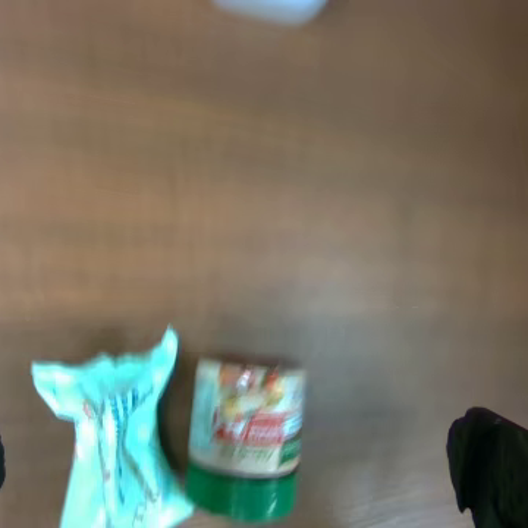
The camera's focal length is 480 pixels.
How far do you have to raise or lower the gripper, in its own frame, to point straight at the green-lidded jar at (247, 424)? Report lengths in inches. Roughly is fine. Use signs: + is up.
-5
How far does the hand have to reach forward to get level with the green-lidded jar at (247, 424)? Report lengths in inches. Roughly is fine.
5
